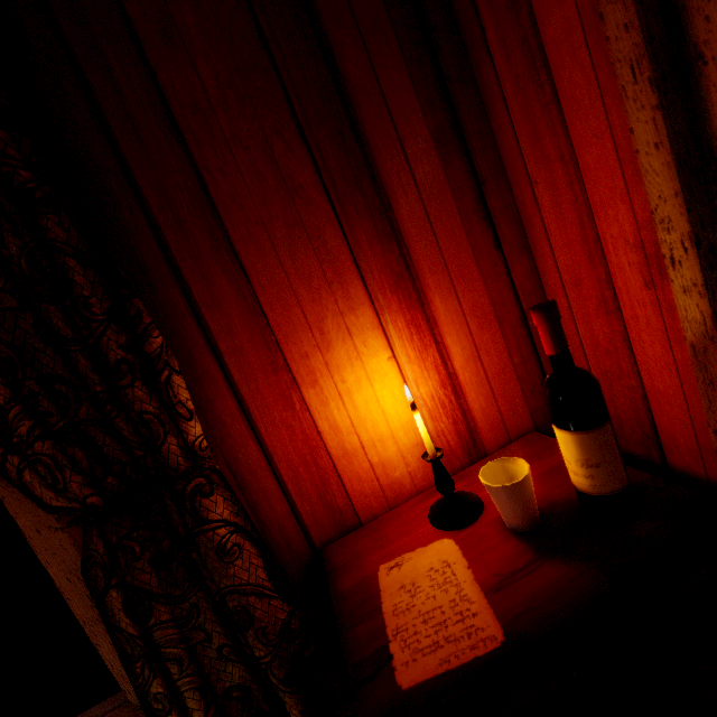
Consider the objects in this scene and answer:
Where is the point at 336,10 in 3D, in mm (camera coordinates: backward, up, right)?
(-978, 949, -60)

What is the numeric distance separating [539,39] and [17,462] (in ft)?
4.97

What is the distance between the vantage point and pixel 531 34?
87 centimetres

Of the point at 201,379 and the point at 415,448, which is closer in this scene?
the point at 201,379

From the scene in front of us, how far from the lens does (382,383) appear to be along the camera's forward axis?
1.08 metres

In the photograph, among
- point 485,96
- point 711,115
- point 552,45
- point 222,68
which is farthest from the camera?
point 485,96

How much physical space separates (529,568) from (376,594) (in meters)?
0.34

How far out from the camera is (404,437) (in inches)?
43.7

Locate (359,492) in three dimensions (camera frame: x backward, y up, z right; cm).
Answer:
(-109, -41, 0)

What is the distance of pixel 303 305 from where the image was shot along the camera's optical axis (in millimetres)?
1011

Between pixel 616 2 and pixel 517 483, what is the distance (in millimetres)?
890

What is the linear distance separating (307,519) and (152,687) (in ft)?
1.63

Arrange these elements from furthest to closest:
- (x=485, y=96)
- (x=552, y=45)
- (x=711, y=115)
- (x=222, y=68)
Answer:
(x=485, y=96) > (x=222, y=68) > (x=552, y=45) > (x=711, y=115)

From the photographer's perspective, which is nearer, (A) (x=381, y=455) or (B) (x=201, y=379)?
(B) (x=201, y=379)

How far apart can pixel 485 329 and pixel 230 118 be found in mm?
940

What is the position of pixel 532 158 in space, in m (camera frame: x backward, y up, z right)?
(-1.02, 0.57, 0.49)

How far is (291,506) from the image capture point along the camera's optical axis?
3.43 ft

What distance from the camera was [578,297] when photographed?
107 centimetres

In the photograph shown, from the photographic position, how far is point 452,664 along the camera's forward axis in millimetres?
609

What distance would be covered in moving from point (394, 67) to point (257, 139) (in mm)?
454

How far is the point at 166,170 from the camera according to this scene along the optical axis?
910 millimetres

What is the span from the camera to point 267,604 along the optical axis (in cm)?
88

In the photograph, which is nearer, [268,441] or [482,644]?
[482,644]
